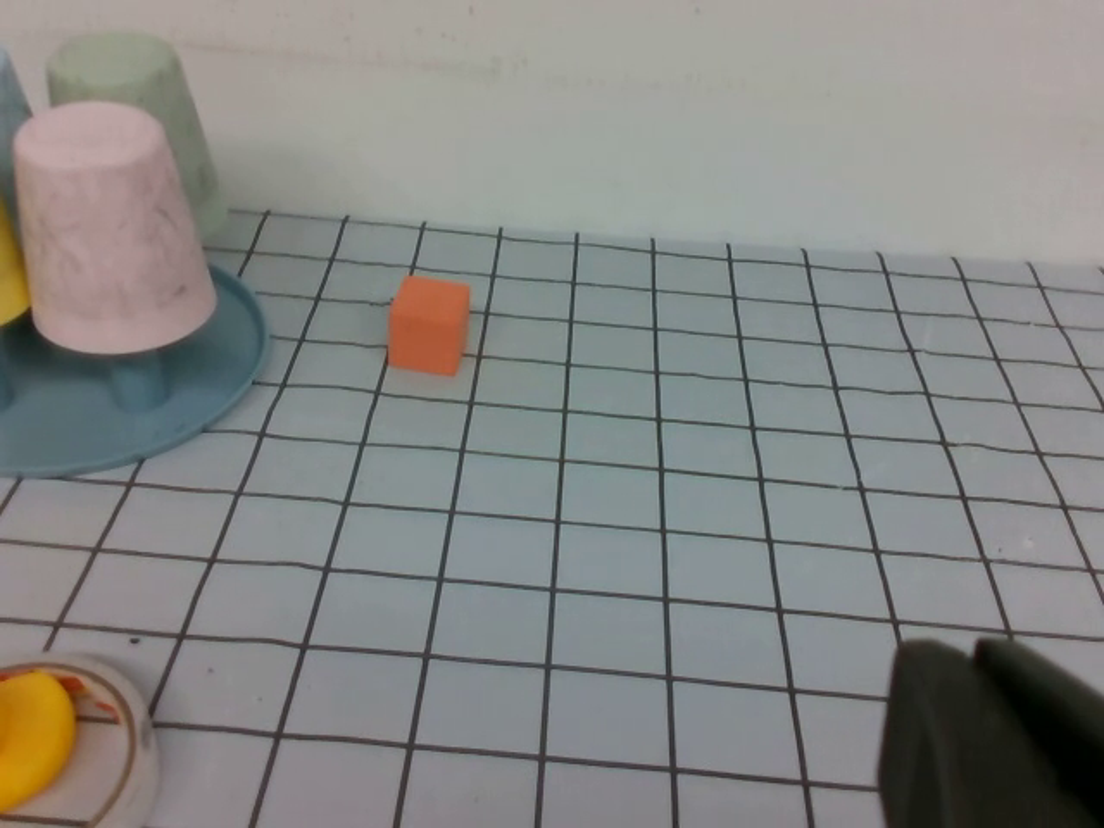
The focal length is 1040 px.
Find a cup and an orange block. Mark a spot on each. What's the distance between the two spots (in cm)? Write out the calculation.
Cup: at (121, 283), depth ≈ 41.0 cm
Orange block: at (426, 335), depth ≈ 50.8 cm
Offset in the image plane ≈ 10.9 cm
Depth offset = 50.8 - 41.0 = 9.8 cm
Distance = √(offset in the image plane² + depth offset²) = √(10.9² + 9.8²) = 14.7 cm
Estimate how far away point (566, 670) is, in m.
0.40
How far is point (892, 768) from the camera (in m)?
0.11
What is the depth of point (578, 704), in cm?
38.5
